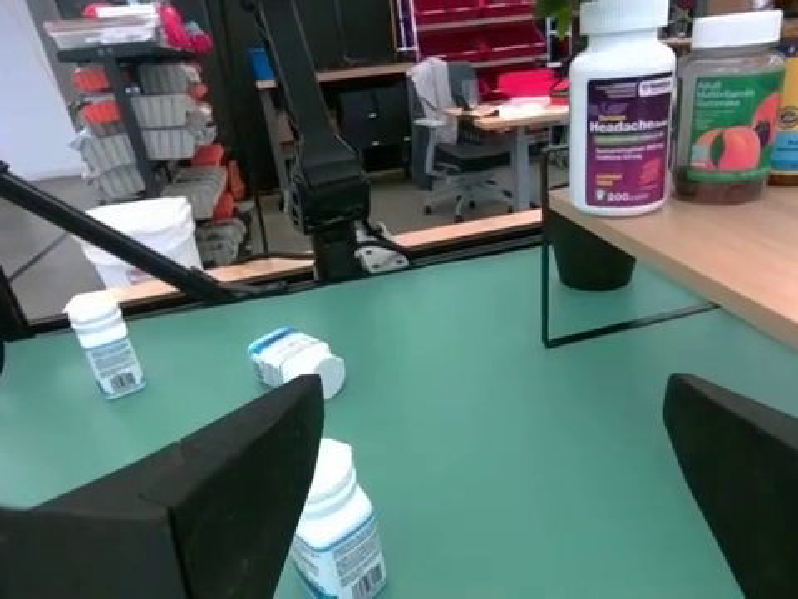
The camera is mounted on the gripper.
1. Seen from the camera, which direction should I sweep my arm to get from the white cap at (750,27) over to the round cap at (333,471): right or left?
left
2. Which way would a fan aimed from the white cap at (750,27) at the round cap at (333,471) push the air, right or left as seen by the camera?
left
